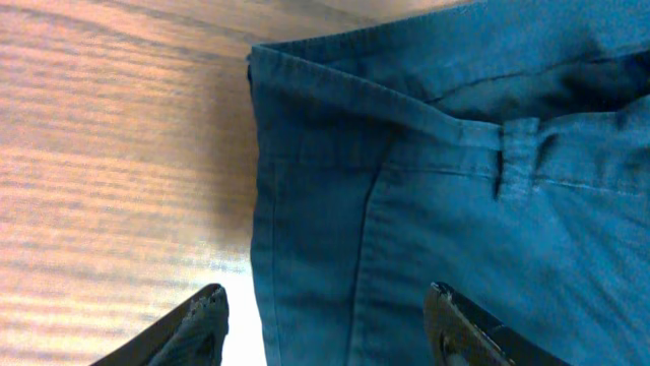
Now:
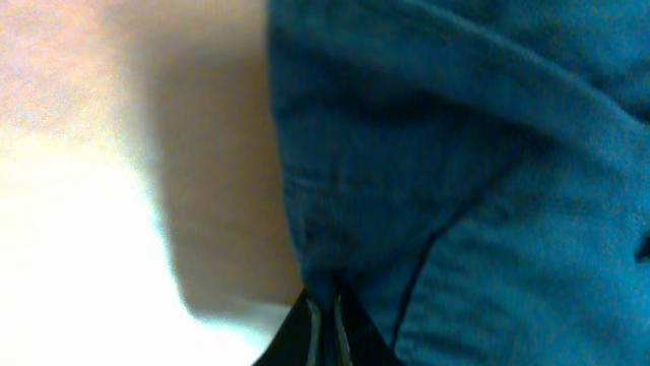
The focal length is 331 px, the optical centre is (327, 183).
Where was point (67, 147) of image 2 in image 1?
[90, 292]
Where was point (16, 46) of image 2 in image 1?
[62, 246]
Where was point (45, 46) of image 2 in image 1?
[75, 243]
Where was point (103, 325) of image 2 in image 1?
out of view
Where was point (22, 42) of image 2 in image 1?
[65, 244]
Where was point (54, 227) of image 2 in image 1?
[86, 339]
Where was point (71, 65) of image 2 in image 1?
[88, 249]
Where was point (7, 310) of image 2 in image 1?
out of view
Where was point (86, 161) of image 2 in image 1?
[100, 296]
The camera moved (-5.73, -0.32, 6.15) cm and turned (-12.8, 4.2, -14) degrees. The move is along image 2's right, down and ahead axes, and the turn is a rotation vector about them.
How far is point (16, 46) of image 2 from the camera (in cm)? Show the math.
Match in image 1: (62, 246)
Lens distortion: small
Without the rotation = (62, 246) rotated by (12.8, -4.2, 14) degrees = (20, 100)
Parallax in y = 100 - 46 = 54 px
Pixels from centre = 100 - 183 = -83 px
Depth = (focal length * move down - pixels from centre * move ahead) / parallax = (331 * (-0.32) - (-83) * 6.15) / 54 = (-105.92 - (-510.45)) / 54 = 404.53 / 54 = 7.5 cm
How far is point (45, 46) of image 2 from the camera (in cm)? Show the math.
Match in image 1: (75, 243)
Lens distortion: small
Without the rotation = (75, 243) rotated by (12.8, -4.2, 14) degrees = (35, 101)
Parallax in y = 101 - 46 = 55 px
Pixels from centre = 101 - 183 = -82 px
Depth = (focal length * move down - pixels from centre * move ahead) / parallax = (331 * (-0.32) - (-82) * 6.15) / 55 = (-105.92 - (-504.3)) / 55 = 398.38 / 55 = 7.2 cm
